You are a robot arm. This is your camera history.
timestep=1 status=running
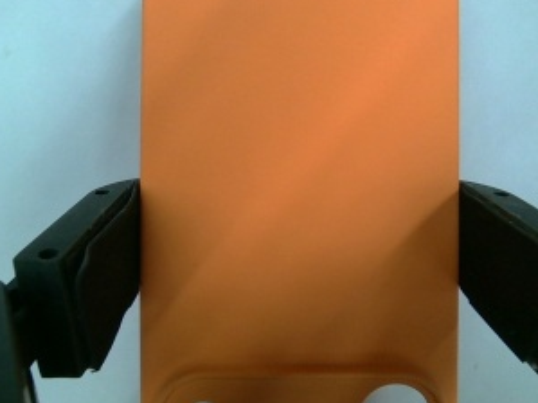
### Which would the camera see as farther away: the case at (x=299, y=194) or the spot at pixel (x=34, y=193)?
The spot at pixel (x=34, y=193).

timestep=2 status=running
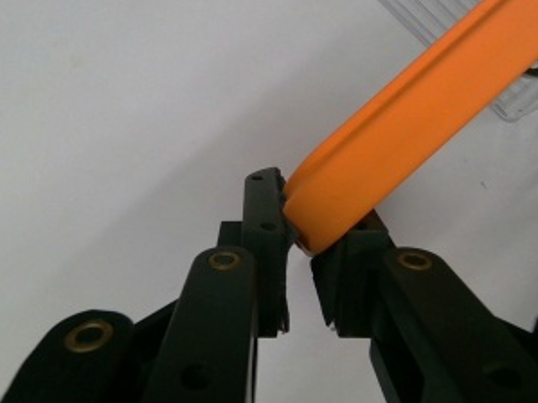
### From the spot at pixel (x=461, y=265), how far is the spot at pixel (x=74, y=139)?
10.2 in.

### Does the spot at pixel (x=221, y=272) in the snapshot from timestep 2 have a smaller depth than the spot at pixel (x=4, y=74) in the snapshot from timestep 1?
Yes.

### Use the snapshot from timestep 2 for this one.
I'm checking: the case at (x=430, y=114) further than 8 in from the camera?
No.

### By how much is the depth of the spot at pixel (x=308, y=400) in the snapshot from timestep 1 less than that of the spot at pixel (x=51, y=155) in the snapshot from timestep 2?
6.6 in.

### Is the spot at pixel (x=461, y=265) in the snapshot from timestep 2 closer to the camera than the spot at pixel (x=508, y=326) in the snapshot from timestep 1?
No.

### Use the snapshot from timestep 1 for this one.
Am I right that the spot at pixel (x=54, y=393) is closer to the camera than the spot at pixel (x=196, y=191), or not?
No.

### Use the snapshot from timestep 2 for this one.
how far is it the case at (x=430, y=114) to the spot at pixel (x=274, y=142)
6.7 in.

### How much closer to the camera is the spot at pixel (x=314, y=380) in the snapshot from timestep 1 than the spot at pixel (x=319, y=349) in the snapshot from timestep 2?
5.9 in.

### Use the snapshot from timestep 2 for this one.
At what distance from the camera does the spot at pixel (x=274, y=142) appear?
9.9 in.

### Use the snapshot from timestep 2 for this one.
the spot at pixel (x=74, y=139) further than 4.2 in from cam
Yes.

